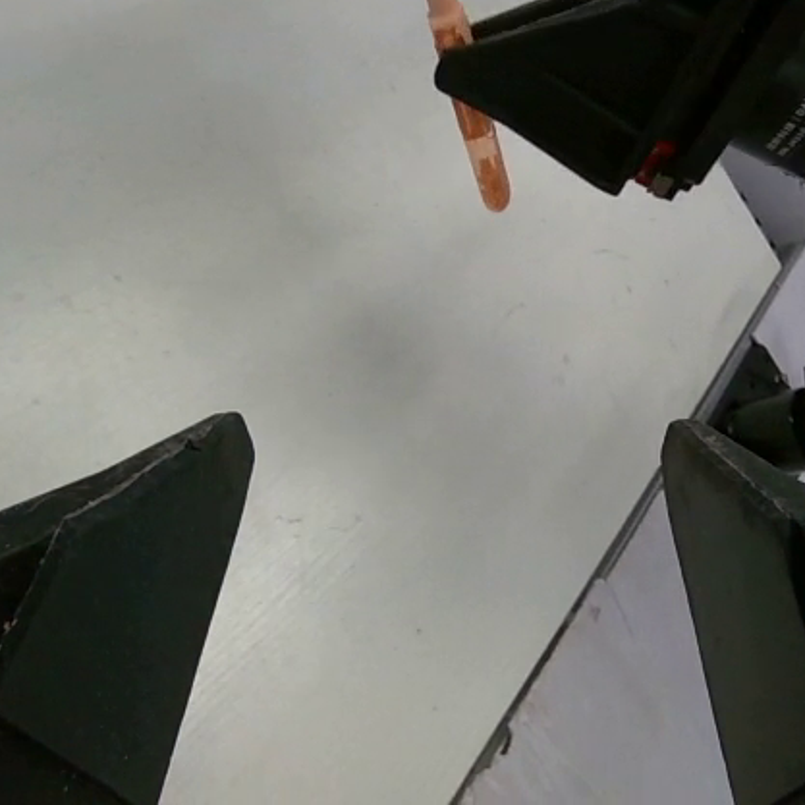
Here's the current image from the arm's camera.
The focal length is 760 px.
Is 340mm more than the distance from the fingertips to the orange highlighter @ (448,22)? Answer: Yes.
